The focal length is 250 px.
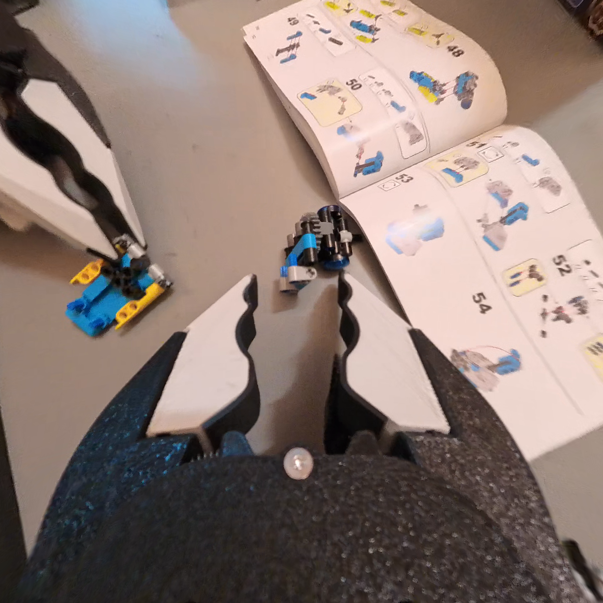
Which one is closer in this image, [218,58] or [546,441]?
[546,441]

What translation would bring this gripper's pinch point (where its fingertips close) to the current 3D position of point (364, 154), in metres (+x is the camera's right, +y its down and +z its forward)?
(0.042, -0.080, 0.012)

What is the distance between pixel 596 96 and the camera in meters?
0.18

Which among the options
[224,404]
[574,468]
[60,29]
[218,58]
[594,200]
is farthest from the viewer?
[60,29]

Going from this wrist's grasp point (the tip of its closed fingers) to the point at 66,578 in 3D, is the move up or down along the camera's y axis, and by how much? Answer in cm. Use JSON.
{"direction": "down", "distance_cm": 5.7}

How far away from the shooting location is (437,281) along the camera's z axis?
152mm

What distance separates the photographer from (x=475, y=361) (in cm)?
14.6

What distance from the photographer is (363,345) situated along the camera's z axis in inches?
3.38

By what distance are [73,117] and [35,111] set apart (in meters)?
0.02

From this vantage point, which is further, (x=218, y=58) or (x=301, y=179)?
(x=218, y=58)

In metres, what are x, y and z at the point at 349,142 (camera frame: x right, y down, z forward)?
(0.031, -0.102, 0.162)

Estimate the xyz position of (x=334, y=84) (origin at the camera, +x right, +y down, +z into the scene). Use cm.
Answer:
(2.3, -15.0, 17.5)

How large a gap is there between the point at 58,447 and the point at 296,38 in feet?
1.10

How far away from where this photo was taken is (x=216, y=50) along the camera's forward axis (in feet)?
0.71

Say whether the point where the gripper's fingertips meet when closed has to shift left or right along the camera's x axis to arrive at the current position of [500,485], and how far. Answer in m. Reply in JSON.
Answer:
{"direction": "right", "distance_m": 0.041}

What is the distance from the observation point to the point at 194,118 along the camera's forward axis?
20.3cm

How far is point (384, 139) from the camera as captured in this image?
163 millimetres

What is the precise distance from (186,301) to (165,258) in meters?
0.04

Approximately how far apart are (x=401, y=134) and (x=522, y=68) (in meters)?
0.12

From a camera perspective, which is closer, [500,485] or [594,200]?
[500,485]

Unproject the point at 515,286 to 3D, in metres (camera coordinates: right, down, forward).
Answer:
(0.128, -0.009, 0.151)

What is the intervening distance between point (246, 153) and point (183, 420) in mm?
192

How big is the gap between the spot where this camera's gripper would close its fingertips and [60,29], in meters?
0.34

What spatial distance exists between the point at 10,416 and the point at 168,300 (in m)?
0.12

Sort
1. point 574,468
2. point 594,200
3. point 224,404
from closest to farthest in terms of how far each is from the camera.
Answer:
point 224,404
point 574,468
point 594,200

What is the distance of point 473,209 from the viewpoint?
15.5 cm

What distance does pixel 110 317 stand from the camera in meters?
0.16
